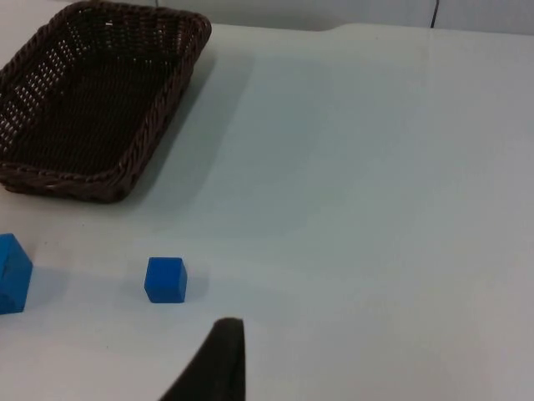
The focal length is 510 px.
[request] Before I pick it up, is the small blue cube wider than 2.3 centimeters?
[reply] yes
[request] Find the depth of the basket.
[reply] 51.1 centimeters
